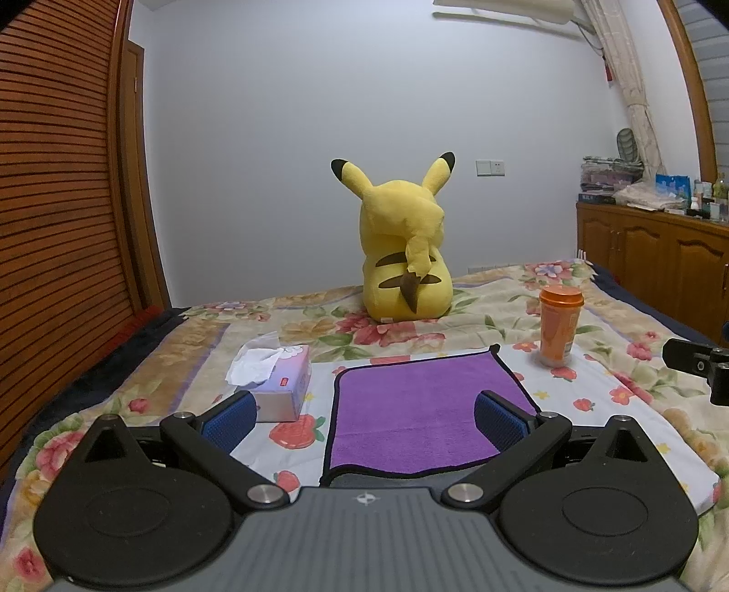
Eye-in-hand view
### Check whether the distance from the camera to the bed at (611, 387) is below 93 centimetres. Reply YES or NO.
YES

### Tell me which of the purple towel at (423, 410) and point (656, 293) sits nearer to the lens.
the purple towel at (423, 410)

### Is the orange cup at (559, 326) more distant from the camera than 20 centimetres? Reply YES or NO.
YES

